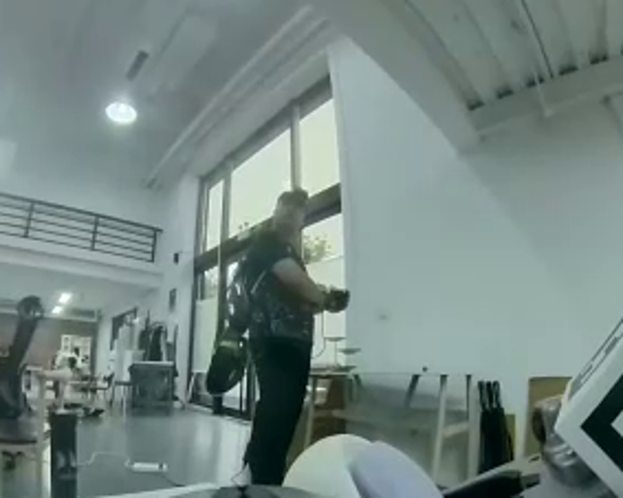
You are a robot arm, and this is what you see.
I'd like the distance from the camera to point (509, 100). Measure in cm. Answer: 232.1 centimeters
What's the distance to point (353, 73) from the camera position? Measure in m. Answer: 3.631 meters
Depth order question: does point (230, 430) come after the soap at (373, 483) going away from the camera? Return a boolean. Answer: true
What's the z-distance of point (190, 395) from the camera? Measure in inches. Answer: 188.8 inches
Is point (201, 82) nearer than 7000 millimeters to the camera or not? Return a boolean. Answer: true
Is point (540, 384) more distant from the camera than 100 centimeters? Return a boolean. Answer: true
